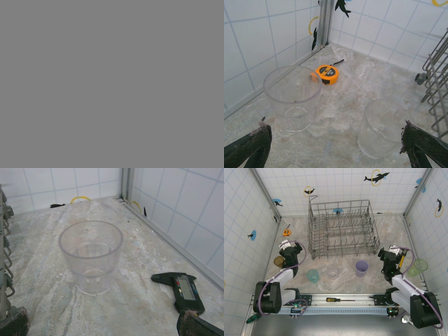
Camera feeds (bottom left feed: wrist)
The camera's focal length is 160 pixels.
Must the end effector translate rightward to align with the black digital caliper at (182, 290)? yes
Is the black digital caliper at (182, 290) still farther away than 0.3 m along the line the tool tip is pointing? no
